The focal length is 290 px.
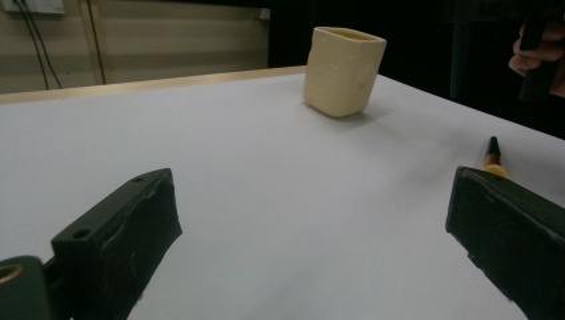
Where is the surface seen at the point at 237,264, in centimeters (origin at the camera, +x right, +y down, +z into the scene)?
(-3.0, 6.8, 19.0)

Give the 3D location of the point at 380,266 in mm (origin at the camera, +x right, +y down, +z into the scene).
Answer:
(69, 75, 205)

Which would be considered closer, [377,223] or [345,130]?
[377,223]

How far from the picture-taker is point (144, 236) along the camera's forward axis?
0.076 metres

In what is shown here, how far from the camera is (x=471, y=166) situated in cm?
35.6

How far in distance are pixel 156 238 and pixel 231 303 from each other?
0.105m

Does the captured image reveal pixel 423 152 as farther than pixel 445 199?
Yes

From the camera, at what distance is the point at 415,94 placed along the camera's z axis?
57.7 cm

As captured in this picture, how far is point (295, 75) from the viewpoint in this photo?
0.576m

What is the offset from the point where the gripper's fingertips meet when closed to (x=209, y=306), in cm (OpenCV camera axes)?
(-5.1, 7.5, 5.0)

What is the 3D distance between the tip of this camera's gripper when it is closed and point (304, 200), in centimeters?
14.3

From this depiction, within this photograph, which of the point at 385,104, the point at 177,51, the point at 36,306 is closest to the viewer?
the point at 36,306

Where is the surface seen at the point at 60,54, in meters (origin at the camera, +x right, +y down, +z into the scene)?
(-0.911, -0.436, 1.174)

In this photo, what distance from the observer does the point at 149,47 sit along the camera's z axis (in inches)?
54.81

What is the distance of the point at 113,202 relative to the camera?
0.071 meters

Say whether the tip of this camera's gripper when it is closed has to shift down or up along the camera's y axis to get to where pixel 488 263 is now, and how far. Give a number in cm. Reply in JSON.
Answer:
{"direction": "down", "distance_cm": 1.9}

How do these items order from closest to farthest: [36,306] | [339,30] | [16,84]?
1. [36,306]
2. [339,30]
3. [16,84]

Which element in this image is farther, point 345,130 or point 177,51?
point 177,51

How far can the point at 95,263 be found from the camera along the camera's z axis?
2.31 inches

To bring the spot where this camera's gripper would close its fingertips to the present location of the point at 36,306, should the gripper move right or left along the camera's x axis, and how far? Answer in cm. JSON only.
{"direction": "left", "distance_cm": 5.0}

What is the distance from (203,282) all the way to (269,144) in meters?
0.181

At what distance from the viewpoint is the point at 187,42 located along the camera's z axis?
149.2 centimetres

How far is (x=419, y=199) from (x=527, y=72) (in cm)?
18.4

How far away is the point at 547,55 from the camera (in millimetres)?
278

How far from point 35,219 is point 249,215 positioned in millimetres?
147

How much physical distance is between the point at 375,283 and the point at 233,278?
0.093 meters

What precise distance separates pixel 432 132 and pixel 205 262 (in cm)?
37.6
